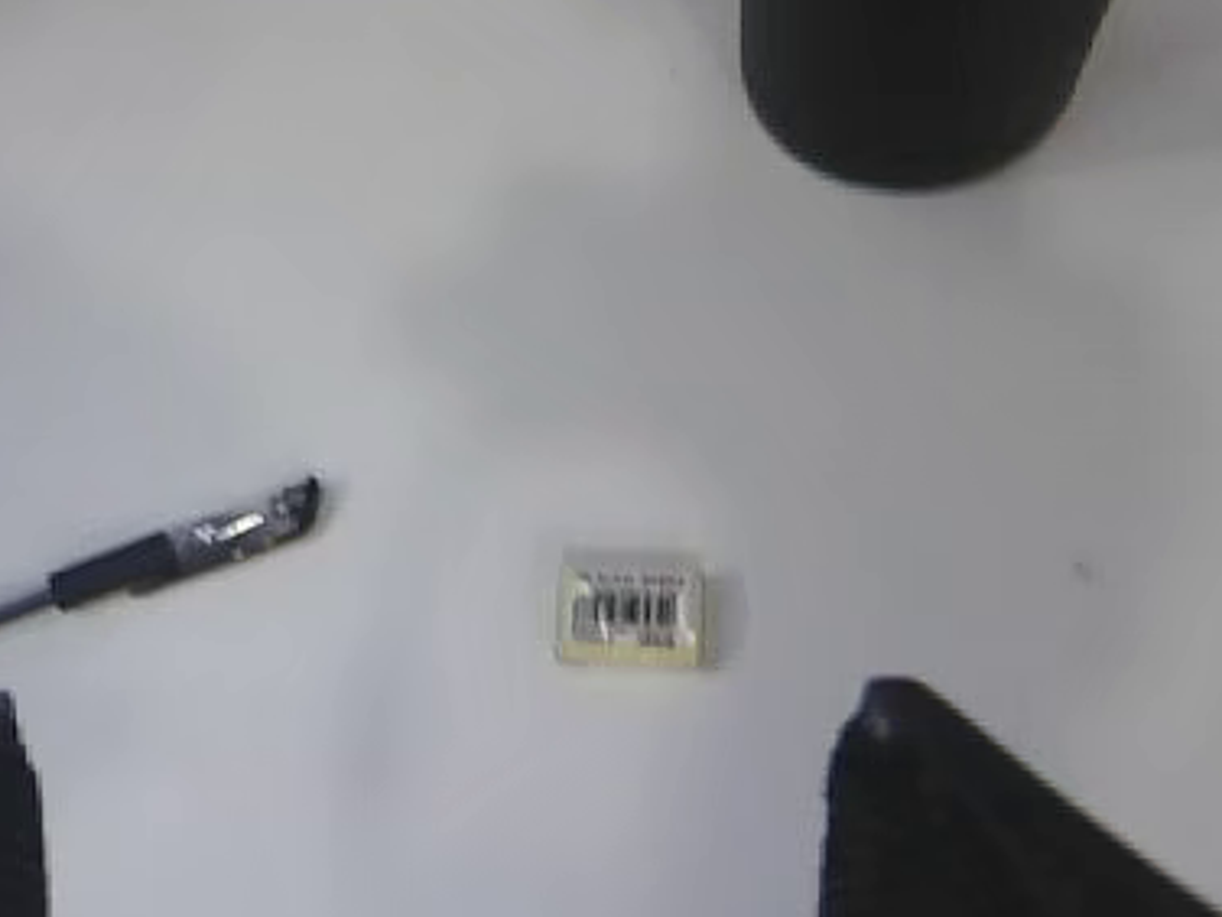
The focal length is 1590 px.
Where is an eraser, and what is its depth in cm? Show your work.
Location: (628, 609)
Opposite edges: (557, 606), (713, 614)
Size in the image = √((713 − 557)² + (614 − 606)²) = 156 px
Physical size ≈ 3.4 cm
Distance = focal length × physical size ÷ size in the image = 1590 × 3.4 ÷ 156 = 34.7 cm
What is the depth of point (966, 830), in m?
0.093
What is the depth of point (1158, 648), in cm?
33.8
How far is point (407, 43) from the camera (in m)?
0.422
